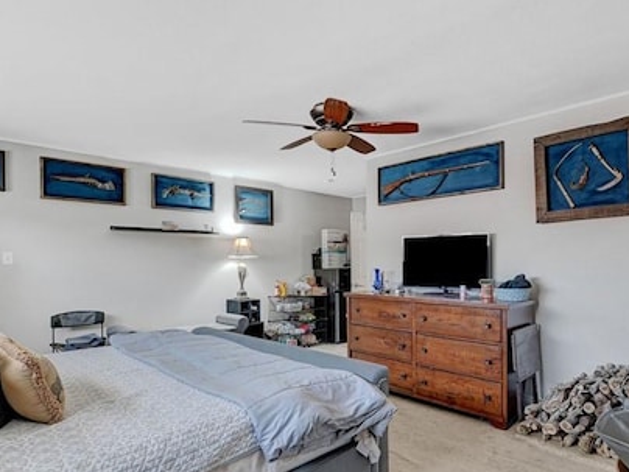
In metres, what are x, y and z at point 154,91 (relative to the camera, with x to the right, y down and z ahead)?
(-1.06, -0.97, 3.10)

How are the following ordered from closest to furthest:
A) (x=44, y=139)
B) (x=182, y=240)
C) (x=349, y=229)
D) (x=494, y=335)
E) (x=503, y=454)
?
(x=503, y=454), (x=494, y=335), (x=44, y=139), (x=182, y=240), (x=349, y=229)

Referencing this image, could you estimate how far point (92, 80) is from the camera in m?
2.94

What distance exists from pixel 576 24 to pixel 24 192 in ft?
15.4

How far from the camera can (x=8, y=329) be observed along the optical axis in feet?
13.7

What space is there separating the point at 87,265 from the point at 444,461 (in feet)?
13.0

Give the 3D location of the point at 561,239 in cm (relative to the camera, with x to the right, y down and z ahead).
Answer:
(196, 3, 314)

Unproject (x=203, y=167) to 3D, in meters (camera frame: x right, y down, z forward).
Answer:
(-1.30, -0.80, 5.33)

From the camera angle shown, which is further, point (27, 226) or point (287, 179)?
point (287, 179)

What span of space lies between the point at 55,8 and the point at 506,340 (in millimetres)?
3234

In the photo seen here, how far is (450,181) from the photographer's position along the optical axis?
12.9 feet

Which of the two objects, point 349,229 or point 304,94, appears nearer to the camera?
point 304,94

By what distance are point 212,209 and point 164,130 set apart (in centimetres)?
180

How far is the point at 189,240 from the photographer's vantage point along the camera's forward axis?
17.7 feet

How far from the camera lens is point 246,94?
3.07m

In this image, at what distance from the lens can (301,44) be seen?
2368mm

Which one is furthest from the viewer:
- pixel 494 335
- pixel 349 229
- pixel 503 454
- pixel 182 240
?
pixel 349 229

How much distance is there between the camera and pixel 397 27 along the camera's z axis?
7.09 ft

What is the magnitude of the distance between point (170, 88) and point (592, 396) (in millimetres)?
3534

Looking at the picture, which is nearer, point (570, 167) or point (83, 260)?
point (570, 167)

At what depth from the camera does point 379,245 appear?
4611 mm

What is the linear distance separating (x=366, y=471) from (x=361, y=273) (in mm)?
4570

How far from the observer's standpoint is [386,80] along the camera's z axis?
275cm
